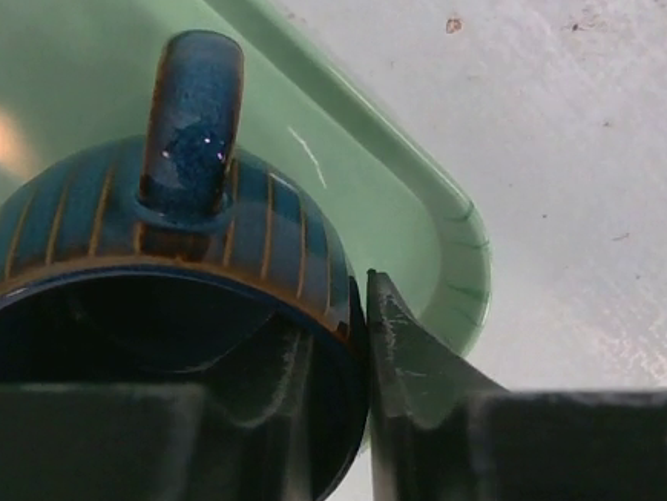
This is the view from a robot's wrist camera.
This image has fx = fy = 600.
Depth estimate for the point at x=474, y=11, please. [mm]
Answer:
I'd say 149 mm.
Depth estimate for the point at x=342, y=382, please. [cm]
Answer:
Close to 11.4 cm.
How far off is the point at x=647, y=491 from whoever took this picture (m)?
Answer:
Looks like 0.032 m.
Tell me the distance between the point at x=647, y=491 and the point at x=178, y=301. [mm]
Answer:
Around 125 mm.
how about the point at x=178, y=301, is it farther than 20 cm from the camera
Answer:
no
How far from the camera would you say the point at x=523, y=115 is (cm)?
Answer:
The depth is 16.2 cm.
